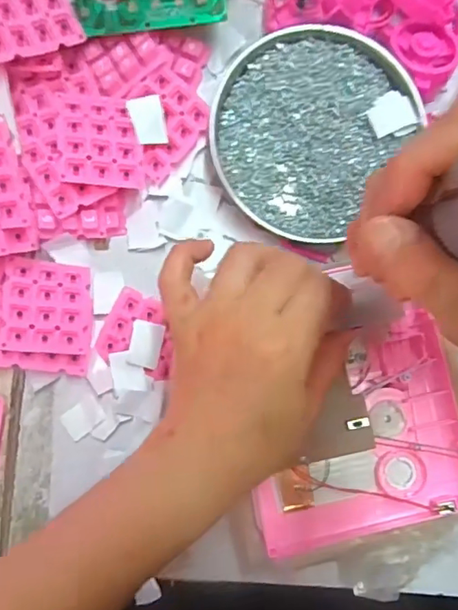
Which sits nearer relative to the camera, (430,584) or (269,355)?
(269,355)

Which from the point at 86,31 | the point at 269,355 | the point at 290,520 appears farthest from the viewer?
the point at 86,31

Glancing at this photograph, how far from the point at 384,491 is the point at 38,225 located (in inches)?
10.67

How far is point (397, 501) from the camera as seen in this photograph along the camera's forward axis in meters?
0.31

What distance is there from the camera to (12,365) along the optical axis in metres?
0.35

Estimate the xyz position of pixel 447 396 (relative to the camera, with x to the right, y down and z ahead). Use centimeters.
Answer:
(13.6, 5.7, 32.1)

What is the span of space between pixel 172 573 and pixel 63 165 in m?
0.27

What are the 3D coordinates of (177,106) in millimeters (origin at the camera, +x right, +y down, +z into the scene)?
(-31, -124, 370)

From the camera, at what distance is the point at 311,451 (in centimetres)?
31.8

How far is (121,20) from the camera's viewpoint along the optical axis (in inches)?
14.36

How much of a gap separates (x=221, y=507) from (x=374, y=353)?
0.14 meters

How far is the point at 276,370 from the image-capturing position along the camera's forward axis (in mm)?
245

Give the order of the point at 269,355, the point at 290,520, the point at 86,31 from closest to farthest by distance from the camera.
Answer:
1. the point at 269,355
2. the point at 290,520
3. the point at 86,31

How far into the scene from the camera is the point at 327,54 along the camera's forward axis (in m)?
0.37

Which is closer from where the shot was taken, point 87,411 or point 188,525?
point 188,525

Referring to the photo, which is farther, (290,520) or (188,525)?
(290,520)

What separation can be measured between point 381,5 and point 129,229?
0.735ft

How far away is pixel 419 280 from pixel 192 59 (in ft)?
0.88

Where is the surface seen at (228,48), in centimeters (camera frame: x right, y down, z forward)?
(0.1, -16.8, 38.9)

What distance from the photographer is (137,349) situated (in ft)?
1.17

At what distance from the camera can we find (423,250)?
0.595 feet

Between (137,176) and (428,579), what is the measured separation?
334mm

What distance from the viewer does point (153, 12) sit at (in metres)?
0.36
